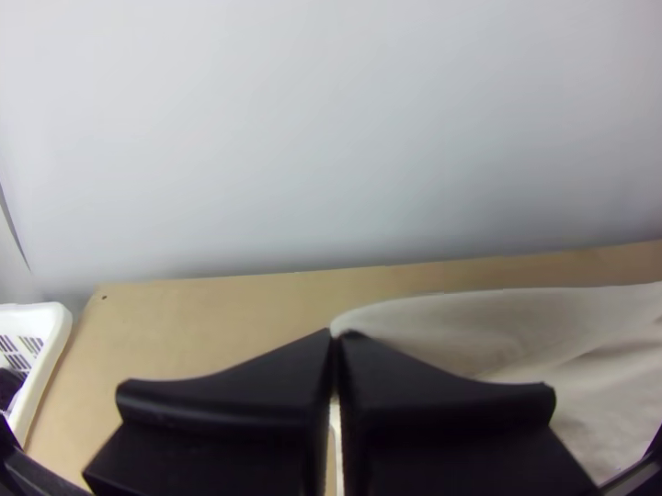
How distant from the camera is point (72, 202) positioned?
1.227 ft

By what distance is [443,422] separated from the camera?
3.7 centimetres

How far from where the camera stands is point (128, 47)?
26.9 centimetres

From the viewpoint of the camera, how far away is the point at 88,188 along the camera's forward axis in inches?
14.34

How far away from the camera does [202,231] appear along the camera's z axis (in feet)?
1.33

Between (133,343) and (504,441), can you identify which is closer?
(504,441)

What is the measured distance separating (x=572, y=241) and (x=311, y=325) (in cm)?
47.7

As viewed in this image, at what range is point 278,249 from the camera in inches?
16.54

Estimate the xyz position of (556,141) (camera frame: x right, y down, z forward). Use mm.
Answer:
(317, -152, 346)

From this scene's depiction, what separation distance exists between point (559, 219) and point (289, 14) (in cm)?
47.9

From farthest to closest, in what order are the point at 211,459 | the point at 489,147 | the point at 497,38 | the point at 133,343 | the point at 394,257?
1. the point at 394,257
2. the point at 489,147
3. the point at 497,38
4. the point at 133,343
5. the point at 211,459

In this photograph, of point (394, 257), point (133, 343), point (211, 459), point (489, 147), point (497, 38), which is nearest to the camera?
point (211, 459)

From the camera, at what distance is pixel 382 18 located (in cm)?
27.6

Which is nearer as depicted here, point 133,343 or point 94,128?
point 133,343

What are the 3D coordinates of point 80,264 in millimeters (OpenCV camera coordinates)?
(-447, 28, 435)

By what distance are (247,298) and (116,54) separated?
0.34 m

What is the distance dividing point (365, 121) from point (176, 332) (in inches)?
11.59

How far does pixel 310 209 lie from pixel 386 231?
10.3cm

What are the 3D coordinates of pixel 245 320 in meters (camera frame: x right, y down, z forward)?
(-0.073, 0.062, 0.261)

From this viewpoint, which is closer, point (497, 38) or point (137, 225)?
point (497, 38)

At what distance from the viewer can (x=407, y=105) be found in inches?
12.97

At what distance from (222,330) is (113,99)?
324 mm

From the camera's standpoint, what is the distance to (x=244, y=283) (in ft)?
0.99
